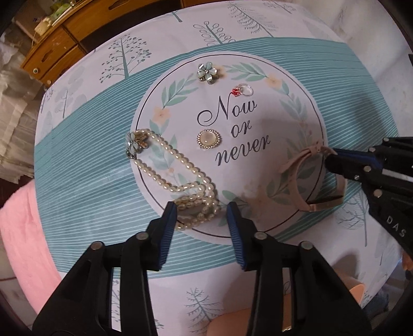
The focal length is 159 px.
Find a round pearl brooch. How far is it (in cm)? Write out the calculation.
Pixel: (209, 138)
Edge pixels: (197, 141), (220, 136)
Apparent size = sqrt((220 - 197)^2 + (141 - 136)^2) = 24 px
True size ≈ 2.1 cm
Distance from the camera = focal length * true size / apparent size = 159 * 2.1 / 24 = 13.9 cm
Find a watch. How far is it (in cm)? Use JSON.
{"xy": [293, 178], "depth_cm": 11.5}
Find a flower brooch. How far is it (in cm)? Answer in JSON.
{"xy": [208, 73], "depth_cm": 14.3}
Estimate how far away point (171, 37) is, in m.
0.174
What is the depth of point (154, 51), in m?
0.171
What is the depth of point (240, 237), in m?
0.079
